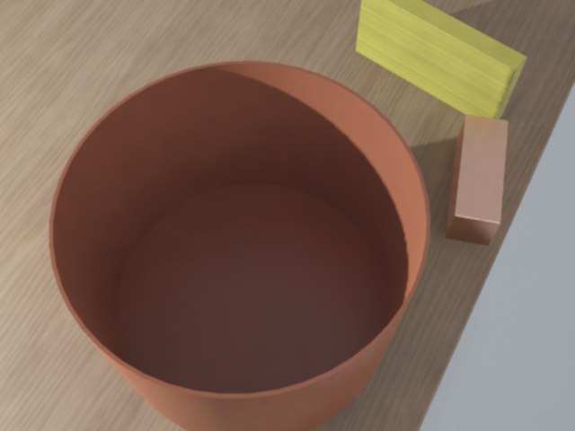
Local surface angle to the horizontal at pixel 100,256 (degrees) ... 88
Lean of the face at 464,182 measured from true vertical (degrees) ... 89
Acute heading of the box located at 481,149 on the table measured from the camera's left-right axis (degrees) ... 78
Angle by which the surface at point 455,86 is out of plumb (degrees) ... 0
